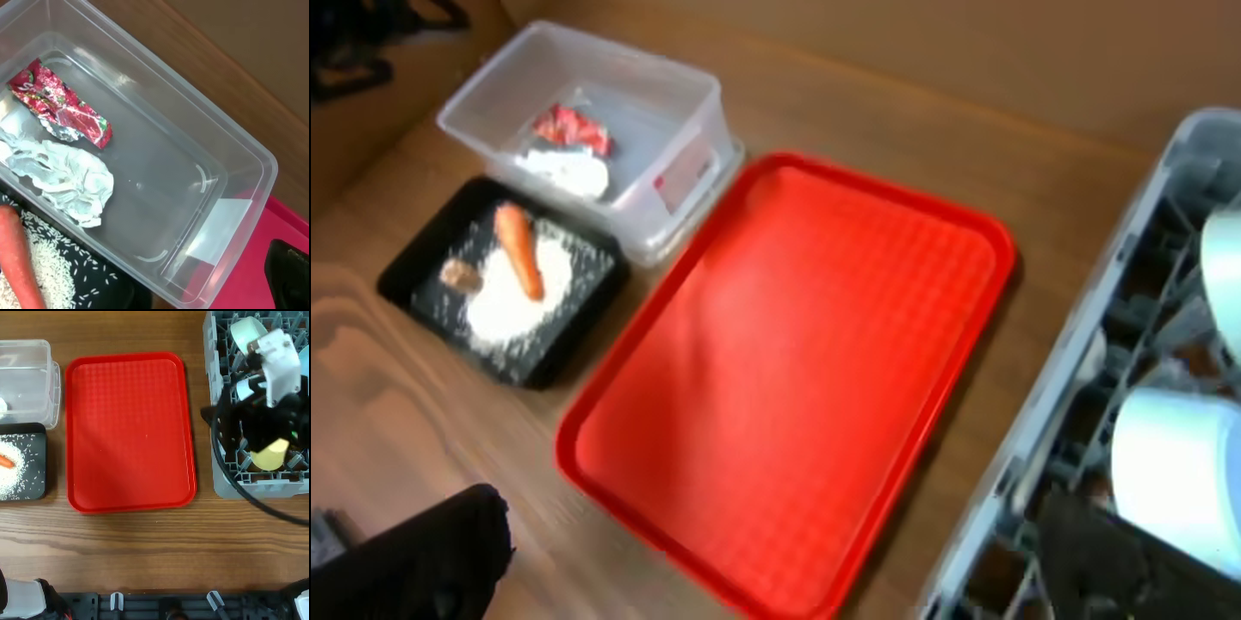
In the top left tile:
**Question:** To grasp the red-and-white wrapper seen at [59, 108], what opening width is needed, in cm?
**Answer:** I'd say 5.0 centimeters.

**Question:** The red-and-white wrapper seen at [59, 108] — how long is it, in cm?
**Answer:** That's around 13.7 centimeters.

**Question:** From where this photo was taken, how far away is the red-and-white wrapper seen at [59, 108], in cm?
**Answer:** Its depth is about 34.4 centimeters.

